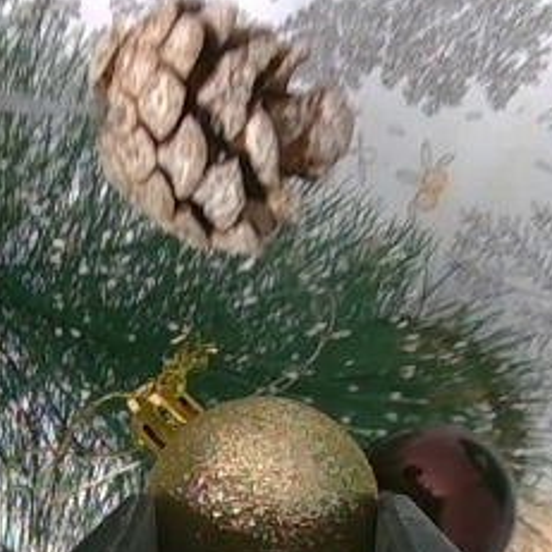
> For a loop over y counting up from 0 in top-left-origin pixel coordinates, which is reached first, the gold glitter ball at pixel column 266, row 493 or the pinecone?
the pinecone
> Dragging a cursor across the photo from the right edge to the left edge, which would it pass first, the gold glitter ball or the dark red bauble?
the dark red bauble
> If something is placed just left of the gold glitter ball in the picture, is it on the side of the gold glitter ball that faces the dark red bauble?
no
> In image coordinates where y increases downward, which object has the bigger y value: the pinecone or the gold glitter ball?
the gold glitter ball
